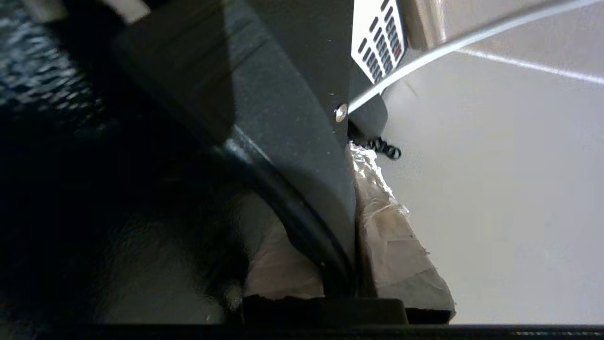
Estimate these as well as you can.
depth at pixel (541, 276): 30.0 cm
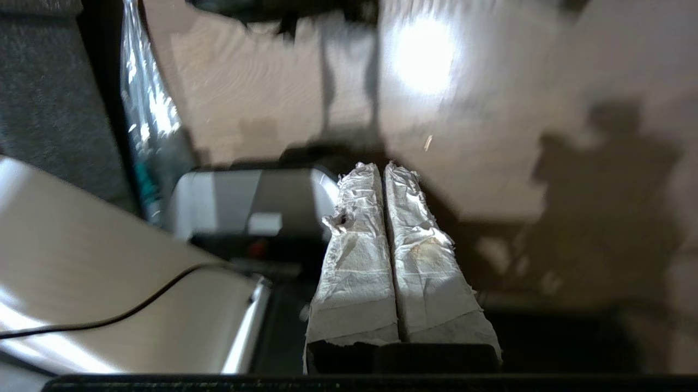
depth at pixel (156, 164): 82.8 cm
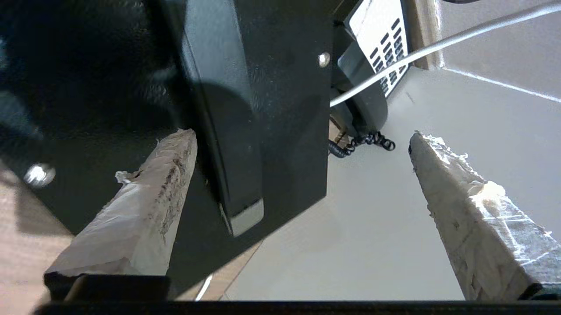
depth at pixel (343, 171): 47.6 cm
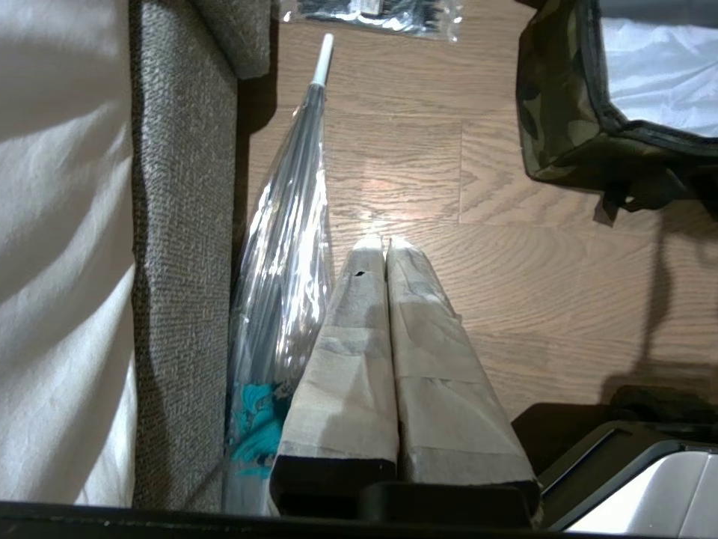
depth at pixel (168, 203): 30.5 cm
